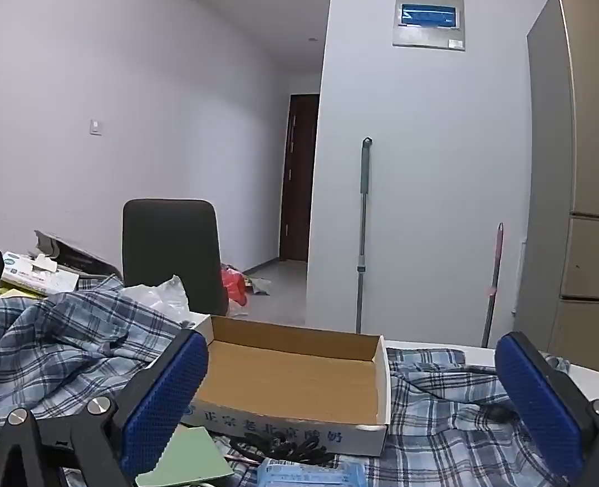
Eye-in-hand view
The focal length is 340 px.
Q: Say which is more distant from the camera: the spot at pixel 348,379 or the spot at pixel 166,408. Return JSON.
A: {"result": "spot at pixel 348,379"}
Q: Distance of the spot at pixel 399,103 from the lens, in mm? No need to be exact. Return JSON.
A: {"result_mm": 1340}
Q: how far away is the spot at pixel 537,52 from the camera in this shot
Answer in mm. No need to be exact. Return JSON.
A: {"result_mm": 963}
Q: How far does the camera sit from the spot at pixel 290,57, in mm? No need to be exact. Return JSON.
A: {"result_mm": 3594}
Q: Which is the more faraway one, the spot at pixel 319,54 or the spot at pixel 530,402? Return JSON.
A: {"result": "spot at pixel 319,54"}
